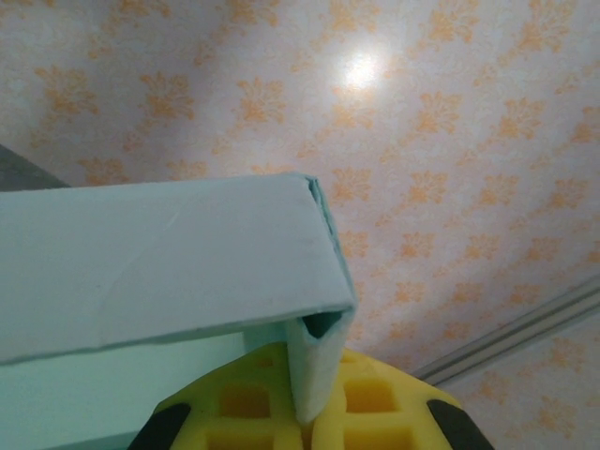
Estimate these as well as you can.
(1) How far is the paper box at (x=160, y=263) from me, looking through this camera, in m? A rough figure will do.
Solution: 0.06 m
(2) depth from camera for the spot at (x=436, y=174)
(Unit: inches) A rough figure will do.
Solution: 17 in
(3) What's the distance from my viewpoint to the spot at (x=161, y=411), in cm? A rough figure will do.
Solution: 6 cm
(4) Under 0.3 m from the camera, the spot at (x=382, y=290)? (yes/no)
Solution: No
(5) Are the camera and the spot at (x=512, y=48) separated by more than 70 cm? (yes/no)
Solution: No
